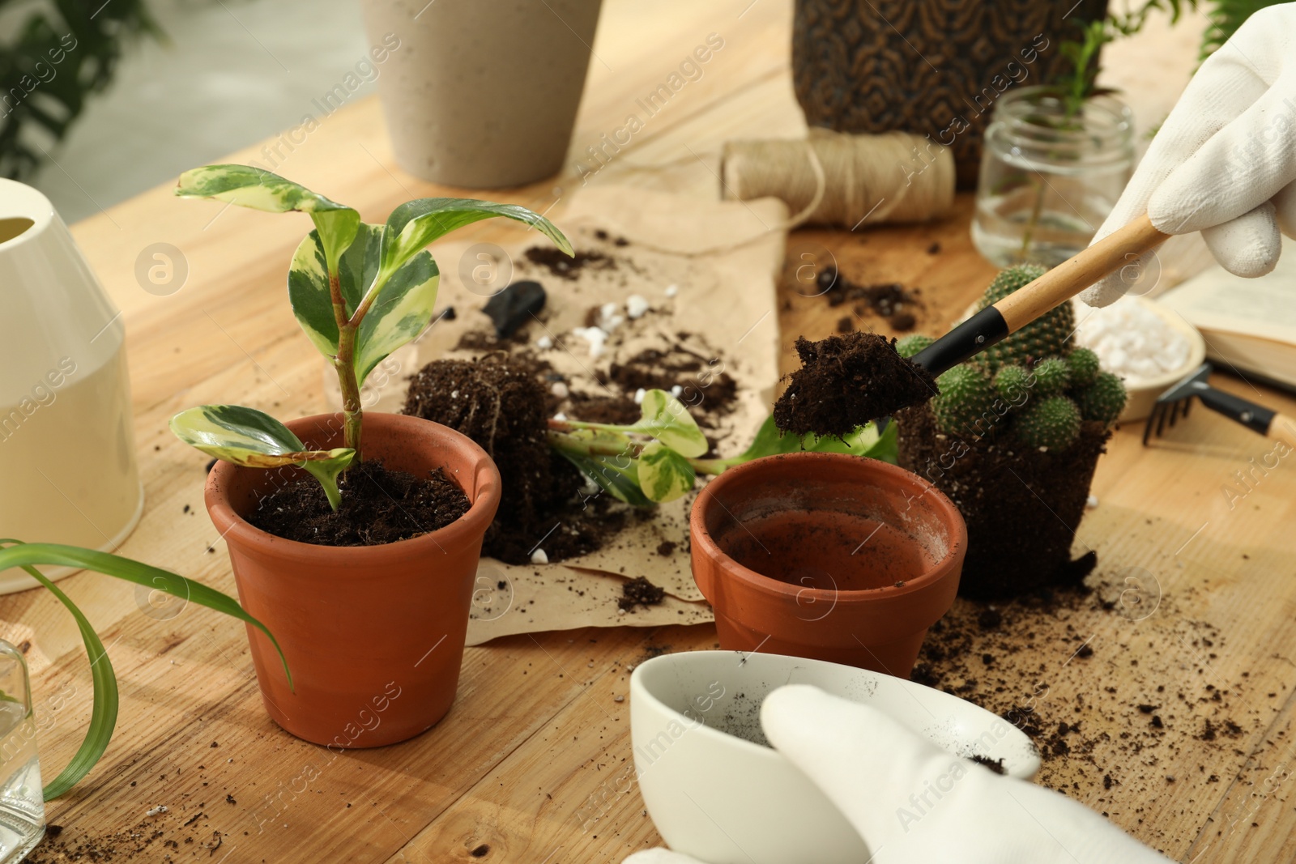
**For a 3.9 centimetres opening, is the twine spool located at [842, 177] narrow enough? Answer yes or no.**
No

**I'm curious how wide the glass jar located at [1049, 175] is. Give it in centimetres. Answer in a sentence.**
It measures about 8.1 centimetres.

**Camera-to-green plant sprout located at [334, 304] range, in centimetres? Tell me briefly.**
Approximately 58.5 centimetres.

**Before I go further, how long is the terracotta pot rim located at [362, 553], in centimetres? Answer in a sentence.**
I'd guess 9.8 centimetres.

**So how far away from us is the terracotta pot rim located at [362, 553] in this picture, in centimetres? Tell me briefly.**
Approximately 58.5 centimetres.

